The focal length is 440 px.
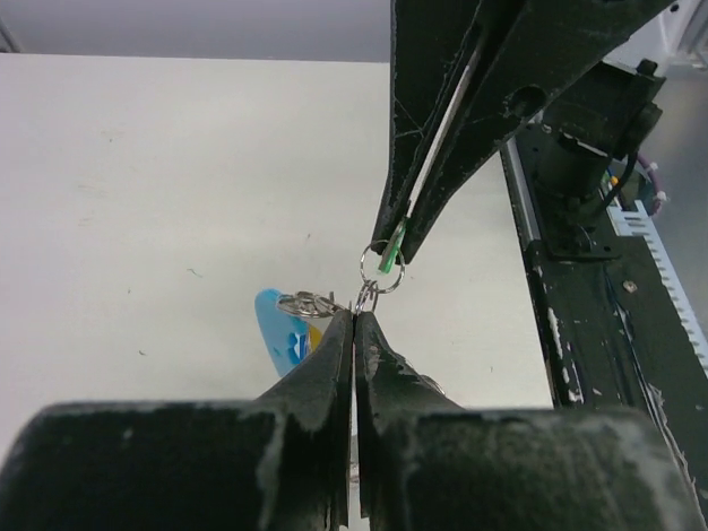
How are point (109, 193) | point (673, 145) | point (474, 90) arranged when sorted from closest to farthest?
point (474, 90) < point (109, 193) < point (673, 145)

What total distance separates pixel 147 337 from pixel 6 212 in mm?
230

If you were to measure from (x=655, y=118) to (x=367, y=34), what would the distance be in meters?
0.433

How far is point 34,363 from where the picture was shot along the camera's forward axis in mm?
356

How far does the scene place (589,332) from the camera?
1.207 ft

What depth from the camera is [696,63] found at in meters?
0.596

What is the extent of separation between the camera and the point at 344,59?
678 millimetres

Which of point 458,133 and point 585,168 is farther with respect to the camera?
point 585,168

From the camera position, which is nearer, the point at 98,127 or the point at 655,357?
the point at 655,357

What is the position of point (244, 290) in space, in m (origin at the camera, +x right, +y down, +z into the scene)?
(-0.097, 0.023, 0.395)

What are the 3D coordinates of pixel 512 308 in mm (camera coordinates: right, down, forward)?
(139, 38, 384)

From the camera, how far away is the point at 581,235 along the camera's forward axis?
0.419 meters

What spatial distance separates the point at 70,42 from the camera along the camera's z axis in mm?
669

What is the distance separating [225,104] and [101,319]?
0.311 m

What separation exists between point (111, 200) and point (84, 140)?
11.6 cm

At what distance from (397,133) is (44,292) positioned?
404 mm

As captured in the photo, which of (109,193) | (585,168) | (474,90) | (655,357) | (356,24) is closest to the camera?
(474,90)

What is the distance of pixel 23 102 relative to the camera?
559 millimetres

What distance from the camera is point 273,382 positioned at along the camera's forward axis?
346 millimetres

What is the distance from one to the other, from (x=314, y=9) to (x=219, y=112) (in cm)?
21.9

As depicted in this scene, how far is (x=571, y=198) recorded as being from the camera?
436mm

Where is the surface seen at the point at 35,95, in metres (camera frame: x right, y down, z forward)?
(-0.410, -0.219, 0.567)
